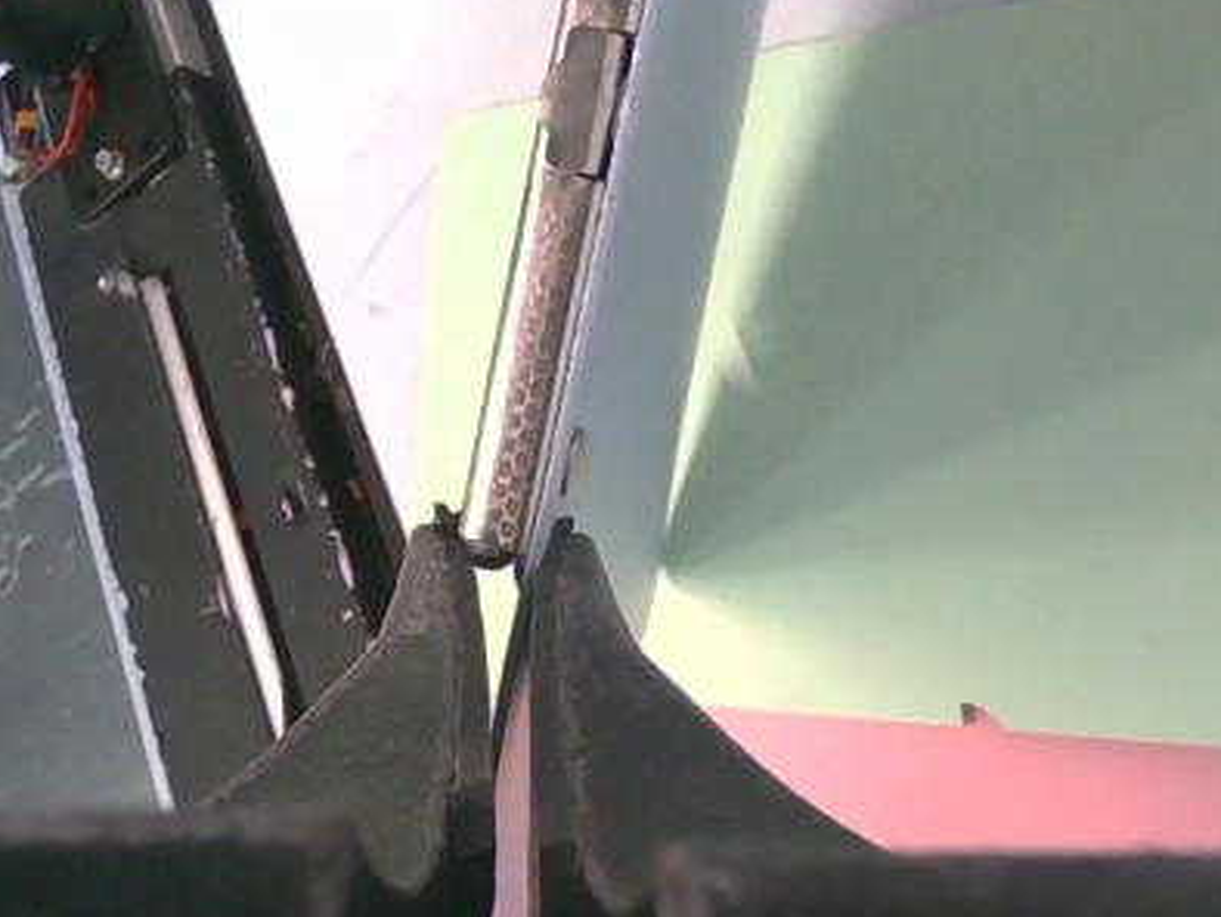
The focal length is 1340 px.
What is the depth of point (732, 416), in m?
0.436
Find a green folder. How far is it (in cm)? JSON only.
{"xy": [1033, 491], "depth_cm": 38.1}
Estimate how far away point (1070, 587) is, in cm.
37.2
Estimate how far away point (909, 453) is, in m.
0.402
